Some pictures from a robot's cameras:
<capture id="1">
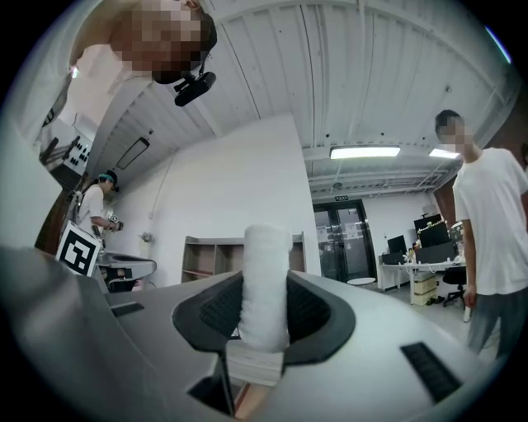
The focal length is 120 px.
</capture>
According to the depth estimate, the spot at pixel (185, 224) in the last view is 1100 mm from the camera.
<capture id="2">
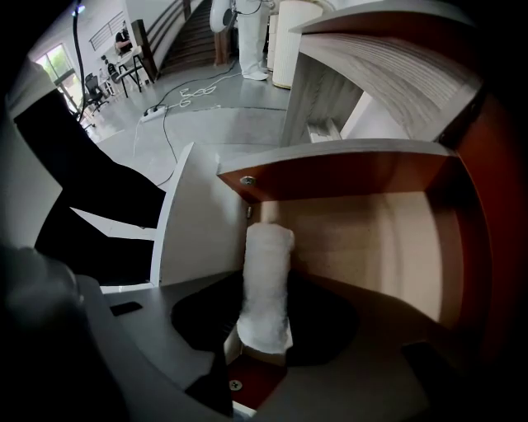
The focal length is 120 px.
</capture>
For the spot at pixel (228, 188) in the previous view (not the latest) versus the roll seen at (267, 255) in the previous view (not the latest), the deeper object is the spot at pixel (228, 188) in the previous view (not the latest).
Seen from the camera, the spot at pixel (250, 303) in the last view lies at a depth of 85 mm.
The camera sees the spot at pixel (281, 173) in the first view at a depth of 1039 mm.
